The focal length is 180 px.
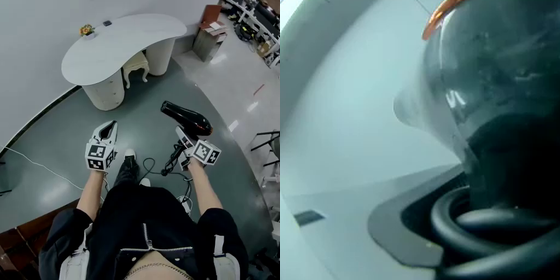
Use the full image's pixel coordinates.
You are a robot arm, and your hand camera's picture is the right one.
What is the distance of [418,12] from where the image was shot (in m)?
1.158

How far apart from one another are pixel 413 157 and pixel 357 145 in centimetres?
45.3

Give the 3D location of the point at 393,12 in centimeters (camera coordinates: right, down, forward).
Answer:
(-27.0, -87.1, 122.0)

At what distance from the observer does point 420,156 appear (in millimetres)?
1389

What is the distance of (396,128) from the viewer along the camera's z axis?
1402 millimetres

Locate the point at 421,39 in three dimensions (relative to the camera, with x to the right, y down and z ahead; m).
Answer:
(-0.035, -0.670, 1.198)

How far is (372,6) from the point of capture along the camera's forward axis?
1273 millimetres

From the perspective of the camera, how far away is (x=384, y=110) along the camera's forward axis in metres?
1.404

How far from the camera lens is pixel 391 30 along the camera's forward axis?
1256 millimetres

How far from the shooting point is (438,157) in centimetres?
135.1

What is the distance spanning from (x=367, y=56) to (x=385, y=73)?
19.9cm

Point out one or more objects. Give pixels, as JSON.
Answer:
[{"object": "black cord", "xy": [518, 234]}]

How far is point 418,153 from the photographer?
1.389 metres
